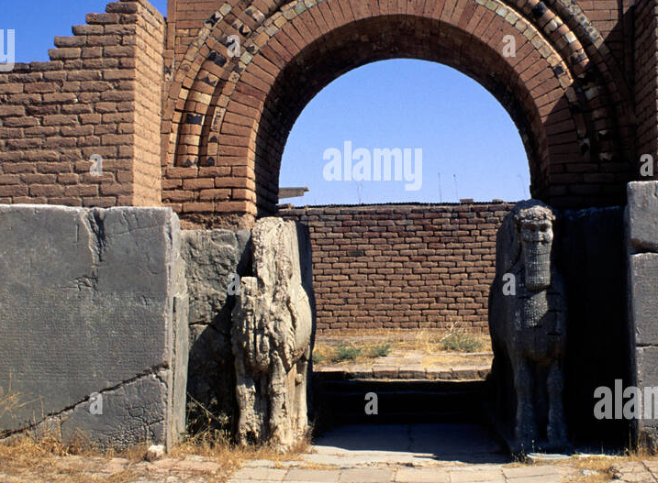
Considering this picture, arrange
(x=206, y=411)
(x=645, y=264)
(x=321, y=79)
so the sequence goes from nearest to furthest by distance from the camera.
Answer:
(x=645, y=264)
(x=206, y=411)
(x=321, y=79)

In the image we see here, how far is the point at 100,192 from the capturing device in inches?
269

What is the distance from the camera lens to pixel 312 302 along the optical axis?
26.8ft

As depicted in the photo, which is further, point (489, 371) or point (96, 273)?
point (489, 371)

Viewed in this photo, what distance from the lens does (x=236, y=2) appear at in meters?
7.73

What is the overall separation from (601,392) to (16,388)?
4961 millimetres

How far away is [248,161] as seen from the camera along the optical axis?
25.0ft

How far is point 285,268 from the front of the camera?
7.03 m

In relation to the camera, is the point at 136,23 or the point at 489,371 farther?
the point at 489,371

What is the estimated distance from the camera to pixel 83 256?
644 cm

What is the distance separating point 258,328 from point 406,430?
8.39 ft

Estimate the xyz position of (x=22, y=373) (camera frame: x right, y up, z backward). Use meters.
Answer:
(-2.48, -1.07, -6.37)

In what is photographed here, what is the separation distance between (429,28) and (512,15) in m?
0.88

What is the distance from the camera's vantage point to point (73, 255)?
6436 millimetres

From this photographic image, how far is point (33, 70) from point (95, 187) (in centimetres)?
127

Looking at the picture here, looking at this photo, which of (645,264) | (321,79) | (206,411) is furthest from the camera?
(321,79)

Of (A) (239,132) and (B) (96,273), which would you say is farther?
(A) (239,132)

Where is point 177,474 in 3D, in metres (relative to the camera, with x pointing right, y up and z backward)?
(-1.11, -1.71, -5.76)

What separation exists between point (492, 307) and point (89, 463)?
4.00 m

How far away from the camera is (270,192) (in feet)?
28.9

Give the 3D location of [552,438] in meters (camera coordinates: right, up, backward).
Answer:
(1.92, -1.69, -6.49)

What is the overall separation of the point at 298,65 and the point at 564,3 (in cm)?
280

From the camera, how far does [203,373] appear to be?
716 centimetres
